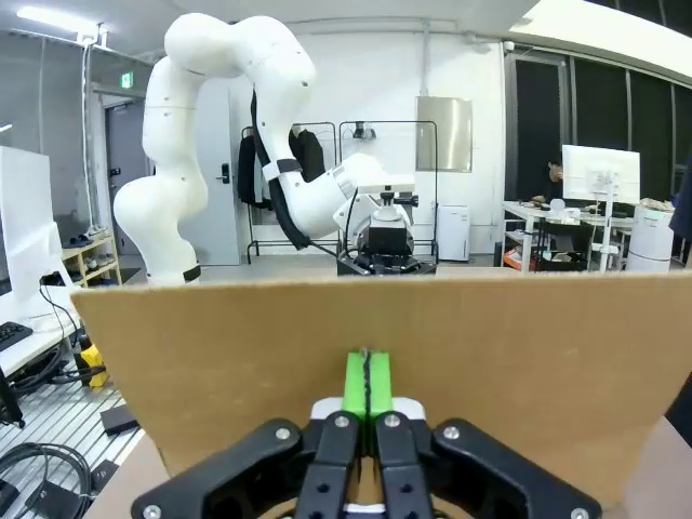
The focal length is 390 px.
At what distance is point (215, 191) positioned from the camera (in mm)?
3721

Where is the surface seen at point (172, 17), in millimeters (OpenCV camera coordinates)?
(-1611, -2346, 2779)

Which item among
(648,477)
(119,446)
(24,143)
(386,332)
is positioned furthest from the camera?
(24,143)

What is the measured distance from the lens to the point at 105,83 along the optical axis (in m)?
3.034

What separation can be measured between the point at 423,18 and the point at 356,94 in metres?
1.064

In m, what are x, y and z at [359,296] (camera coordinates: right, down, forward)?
(0.005, 0.010, 0.145)

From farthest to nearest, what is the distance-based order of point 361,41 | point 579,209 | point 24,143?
point 361,41 > point 579,209 > point 24,143

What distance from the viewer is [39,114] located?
7.141 ft

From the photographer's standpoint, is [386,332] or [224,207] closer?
[386,332]

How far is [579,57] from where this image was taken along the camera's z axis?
11.020 feet

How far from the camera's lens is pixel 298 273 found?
369.7cm

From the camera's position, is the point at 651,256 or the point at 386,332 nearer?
the point at 386,332

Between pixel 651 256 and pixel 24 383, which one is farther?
pixel 651 256

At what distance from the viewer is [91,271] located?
2.708 m

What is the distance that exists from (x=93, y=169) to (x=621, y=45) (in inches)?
223.31

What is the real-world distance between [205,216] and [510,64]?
3.664 meters

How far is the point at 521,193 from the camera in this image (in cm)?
390.6

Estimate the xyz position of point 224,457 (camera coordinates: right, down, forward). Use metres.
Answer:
(-0.035, 0.054, 0.098)

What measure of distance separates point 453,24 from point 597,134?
208.2 cm

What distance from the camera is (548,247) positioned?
256.8cm

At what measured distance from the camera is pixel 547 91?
3553 millimetres

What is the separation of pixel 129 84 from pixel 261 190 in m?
2.047

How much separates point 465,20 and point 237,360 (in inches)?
159.93
